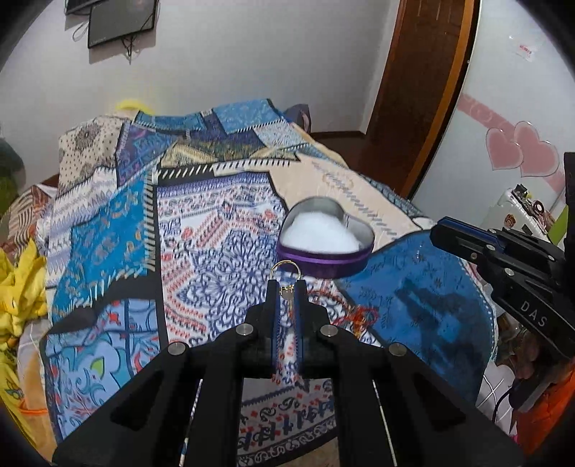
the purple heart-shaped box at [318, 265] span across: 99 millimeters
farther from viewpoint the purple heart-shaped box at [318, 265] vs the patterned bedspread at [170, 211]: The patterned bedspread
